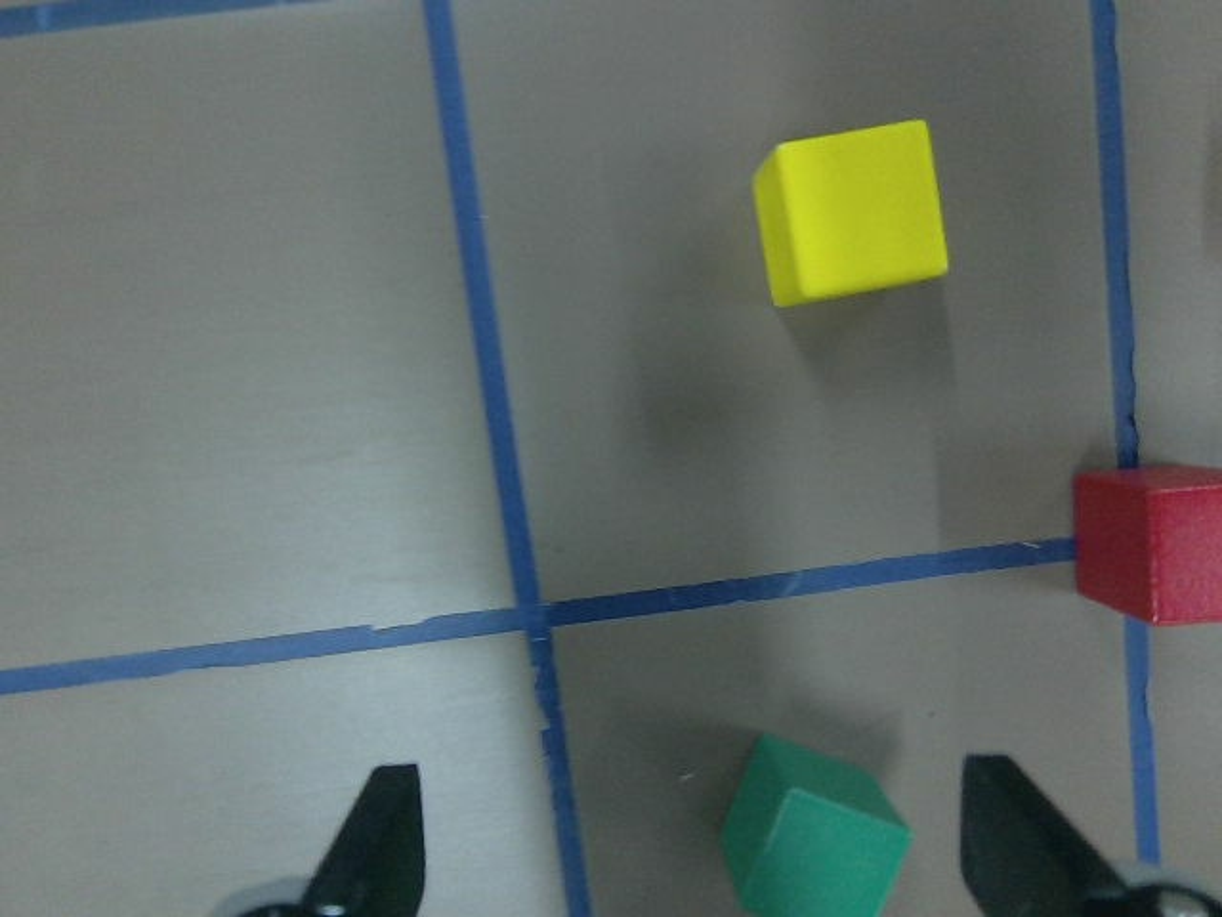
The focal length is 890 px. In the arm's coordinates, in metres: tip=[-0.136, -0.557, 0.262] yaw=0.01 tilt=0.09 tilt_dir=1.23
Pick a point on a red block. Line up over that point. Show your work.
Red block: at (1148, 524)
Spot straight below the gripper: (630, 571)
Error right in the picture ≈ 0.218 m
Error up in the picture ≈ 0.021 m
Picture right, in the arm's axes = (cos(yaw), sin(yaw)) = (cos(0.01), sin(0.01)) = (1.000, 0.010)
Picture up, in the arm's axes = (-sin(yaw), cos(yaw)) = (-0.010, 1.000)
Move = error right · picture right + error up · picture up = 0.218 · (1.000, 0.010) + 0.021 · (-0.010, 1.000) = (0.218, 0.023) m
Goal = tip + move = (-0.136, -0.557) + (0.218, 0.023) = (0.082, -0.534) m
Distance to move = √(0.218² + 0.023²) = 0.219 m
Lined up before the move (within 0.02 m)? 0.219 ≥ 0.02, so no
